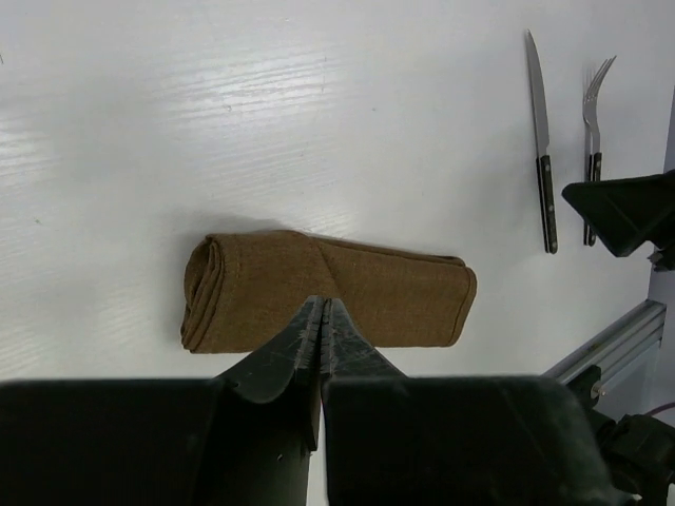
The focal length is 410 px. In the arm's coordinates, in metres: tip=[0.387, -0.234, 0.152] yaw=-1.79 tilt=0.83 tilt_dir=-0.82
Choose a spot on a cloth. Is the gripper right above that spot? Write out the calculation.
Cloth: pixel (249, 281)
Where the gripper would land: (236, 253)
Error right in the picture ≈ 0.008 m
Error up in the picture ≈ -0.020 m
Picture right, in the arm's axes = (cos(yaw), sin(yaw)) = (cos(-1.79), sin(-1.79)) = (-0.217, -0.976)
Picture up, in the arm's axes = (-sin(yaw), cos(yaw)) = (0.976, -0.217)
Move = error right * picture right + error up * picture up = 0.008 * (-0.217, -0.976) + (-0.020) * (0.976, -0.217) = (-0.021, -0.003) m
Goal = tip + move = (0.387, -0.234) + (-0.021, -0.003) = (0.366, -0.237) m
Distance to move = sqrt((-0.021)^2 + (-0.003)^2) = 0.021 m
Lined up (within 0.02 m)? 0.021 >= 0.02, so no
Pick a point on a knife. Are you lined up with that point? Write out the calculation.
Knife: pixel (544, 176)
Where the gripper would land: (236, 253)
Error right in the picture ≈ 0.338 m
Error up in the picture ≈ 0.034 m
Picture right, in the arm's axes = (cos(yaw), sin(yaw)) = (cos(-1.79), sin(-1.79)) = (-0.217, -0.976)
Picture up, in the arm's axes = (-sin(yaw), cos(yaw)) = (0.976, -0.217)
Move = error right * picture right + error up * picture up = 0.338 * (-0.217, -0.976) + 0.034 * (0.976, -0.217) = (-0.040, -0.337) m
Goal = tip + move = (0.387, -0.234) + (-0.040, -0.337) = (0.347, -0.571) m
Distance to move = sqrt((-0.040)^2 + (-0.337)^2) = 0.339 m
Lined up (within 0.02 m)? 0.339 >= 0.02, so no
